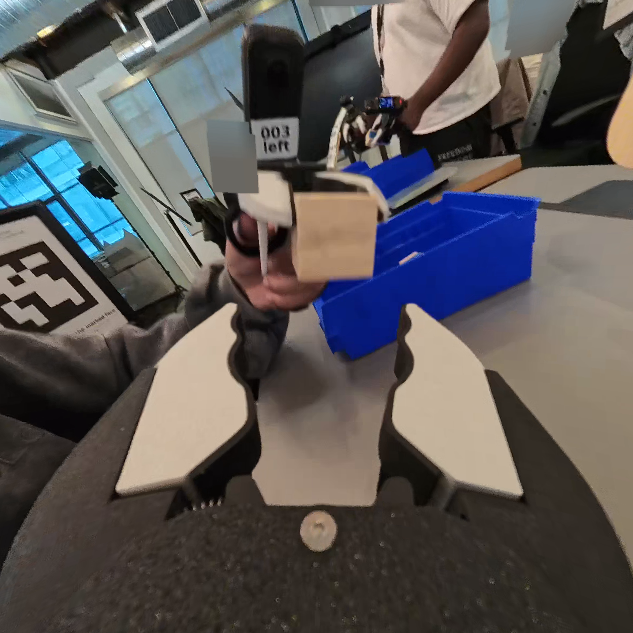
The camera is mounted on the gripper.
How far from the camera would you say the point at [393, 440] is? Report lengths in meters.
=> Roughly 0.07 m from the viewpoint.
farther from camera: the point at [229, 77] than the point at [309, 71]? Reply YES or NO.
=> YES
I'd like the distance from the camera to the point at [28, 253]. Report lengths in meters.
=> The point at [28, 253] sits about 0.58 m away.
